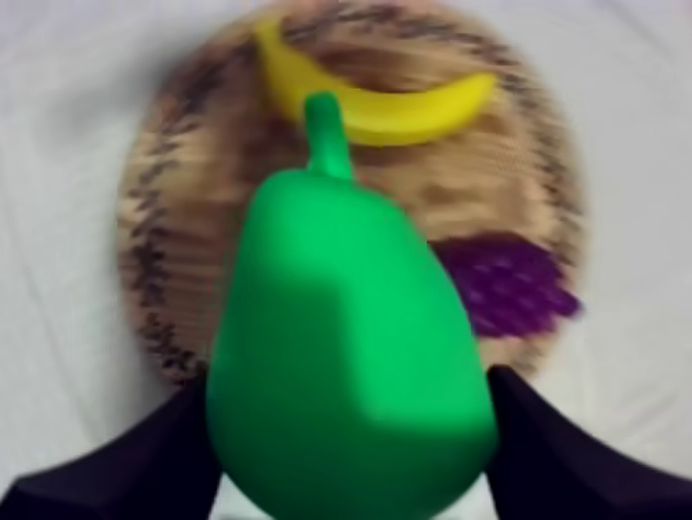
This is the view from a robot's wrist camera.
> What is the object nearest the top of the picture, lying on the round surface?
It is a yellow toy banana.
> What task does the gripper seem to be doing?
Moving toy fruit
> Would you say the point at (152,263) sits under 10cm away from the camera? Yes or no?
no
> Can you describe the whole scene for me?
A dark gripper holds a green toy pear close to the camera. Below it is a round, tan woven-looking plate or basket with a dark pattern around its rim, holding a yellow banana and a bunch of purple grapes. It all sits on a pale, white cloth-like surface.
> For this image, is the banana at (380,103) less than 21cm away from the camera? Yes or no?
no
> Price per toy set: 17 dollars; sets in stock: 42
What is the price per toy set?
17 dollars
